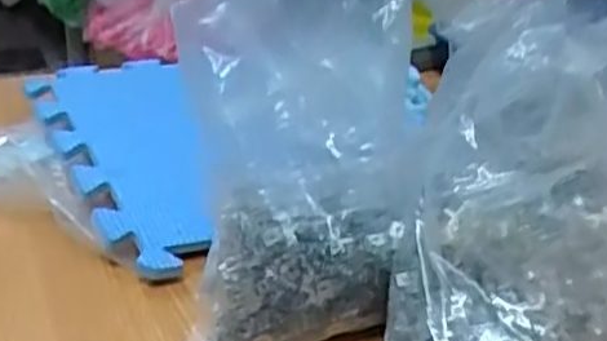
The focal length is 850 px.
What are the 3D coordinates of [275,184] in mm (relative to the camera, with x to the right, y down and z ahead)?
(-14, 7, 437)

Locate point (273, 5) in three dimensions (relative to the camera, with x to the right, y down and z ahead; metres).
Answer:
(-0.016, -0.087, 0.450)

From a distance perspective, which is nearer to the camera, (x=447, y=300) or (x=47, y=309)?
(x=447, y=300)

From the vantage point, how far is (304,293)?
428 millimetres

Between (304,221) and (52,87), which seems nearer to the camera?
(304,221)

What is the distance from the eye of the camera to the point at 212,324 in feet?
1.482

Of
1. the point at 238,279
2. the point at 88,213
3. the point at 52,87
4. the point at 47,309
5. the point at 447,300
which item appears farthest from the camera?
the point at 52,87

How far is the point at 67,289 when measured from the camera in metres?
0.507

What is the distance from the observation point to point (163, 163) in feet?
2.478

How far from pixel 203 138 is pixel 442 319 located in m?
0.395

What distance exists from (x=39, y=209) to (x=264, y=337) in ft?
0.692

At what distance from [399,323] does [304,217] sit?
73mm

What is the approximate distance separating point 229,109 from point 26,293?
0.170m

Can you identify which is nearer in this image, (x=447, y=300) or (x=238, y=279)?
(x=447, y=300)

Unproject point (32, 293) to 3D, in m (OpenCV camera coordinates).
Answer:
(-0.162, 0.074, 0.508)

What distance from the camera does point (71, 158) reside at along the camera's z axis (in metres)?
0.623

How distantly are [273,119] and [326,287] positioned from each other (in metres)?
0.093

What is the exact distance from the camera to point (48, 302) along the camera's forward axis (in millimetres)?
497

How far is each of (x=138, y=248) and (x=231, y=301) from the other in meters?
0.108

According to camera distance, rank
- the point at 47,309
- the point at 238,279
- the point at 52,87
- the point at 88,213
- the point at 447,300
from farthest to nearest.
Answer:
the point at 52,87
the point at 88,213
the point at 47,309
the point at 238,279
the point at 447,300

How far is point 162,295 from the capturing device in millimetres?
501

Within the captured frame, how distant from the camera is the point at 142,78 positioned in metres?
0.739

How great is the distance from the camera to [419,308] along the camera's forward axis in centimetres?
39.1
